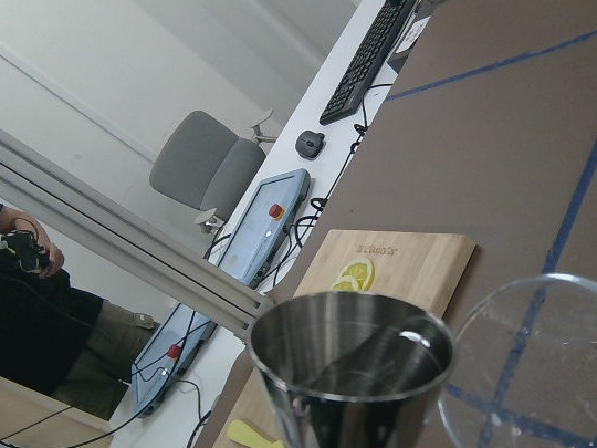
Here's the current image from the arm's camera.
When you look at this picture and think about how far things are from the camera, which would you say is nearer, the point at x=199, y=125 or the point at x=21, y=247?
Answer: point at x=21, y=247
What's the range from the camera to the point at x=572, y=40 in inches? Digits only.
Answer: 21.3
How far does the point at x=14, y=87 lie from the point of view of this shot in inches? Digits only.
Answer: 91.4
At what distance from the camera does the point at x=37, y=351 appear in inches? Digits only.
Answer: 55.8
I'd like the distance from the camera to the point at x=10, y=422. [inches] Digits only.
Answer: 43.5
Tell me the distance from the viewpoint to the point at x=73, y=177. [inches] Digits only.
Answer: 23.0
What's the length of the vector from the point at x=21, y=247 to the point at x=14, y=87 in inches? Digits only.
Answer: 58.5
